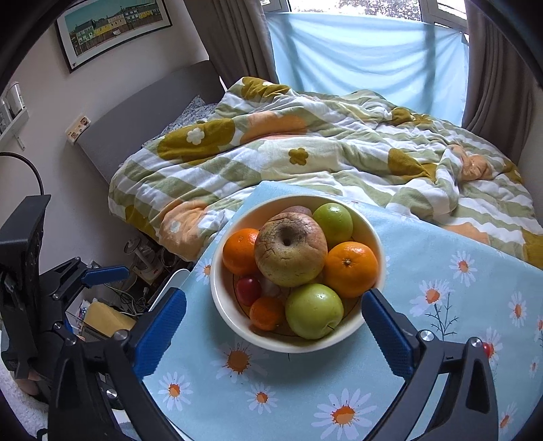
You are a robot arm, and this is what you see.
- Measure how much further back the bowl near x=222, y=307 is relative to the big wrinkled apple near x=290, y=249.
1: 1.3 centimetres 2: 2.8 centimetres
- 2
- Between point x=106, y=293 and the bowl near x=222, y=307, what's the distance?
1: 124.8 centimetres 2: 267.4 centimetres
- 1
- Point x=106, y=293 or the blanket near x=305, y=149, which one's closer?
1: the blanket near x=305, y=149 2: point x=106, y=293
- 1
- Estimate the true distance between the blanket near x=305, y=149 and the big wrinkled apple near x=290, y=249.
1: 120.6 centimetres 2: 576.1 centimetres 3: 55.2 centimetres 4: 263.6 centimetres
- 3
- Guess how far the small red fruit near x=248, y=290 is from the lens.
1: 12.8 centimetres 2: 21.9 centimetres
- 2
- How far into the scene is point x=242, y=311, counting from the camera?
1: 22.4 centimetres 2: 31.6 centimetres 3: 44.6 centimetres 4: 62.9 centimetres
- 1
